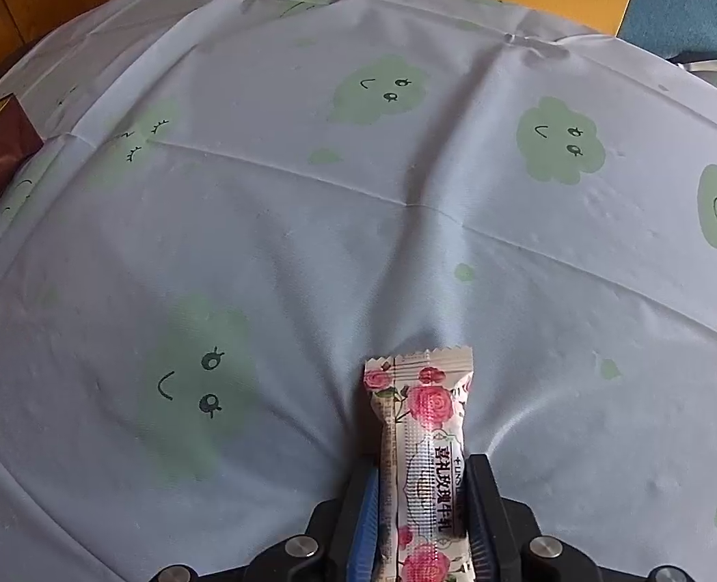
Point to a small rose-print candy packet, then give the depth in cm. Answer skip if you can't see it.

(x=422, y=425), 11 cm

